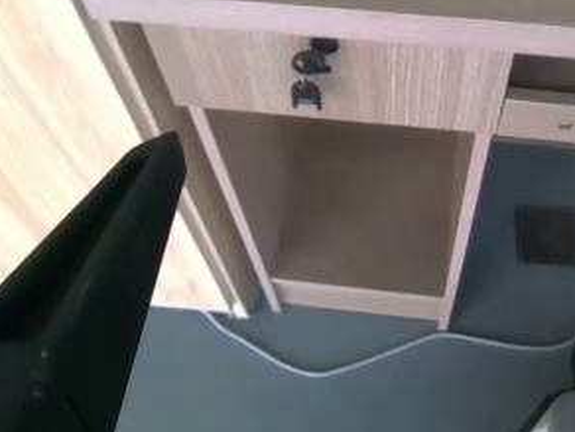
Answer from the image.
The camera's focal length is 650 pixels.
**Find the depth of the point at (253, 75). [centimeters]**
Roughly 55.1 cm.

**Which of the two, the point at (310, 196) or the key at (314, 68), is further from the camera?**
My answer is the point at (310, 196).

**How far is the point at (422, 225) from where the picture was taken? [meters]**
Roughly 1.003 m.

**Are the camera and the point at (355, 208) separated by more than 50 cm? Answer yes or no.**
Yes

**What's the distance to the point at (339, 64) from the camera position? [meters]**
Maybe 0.517 m.

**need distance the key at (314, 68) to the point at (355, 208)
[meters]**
0.553 m

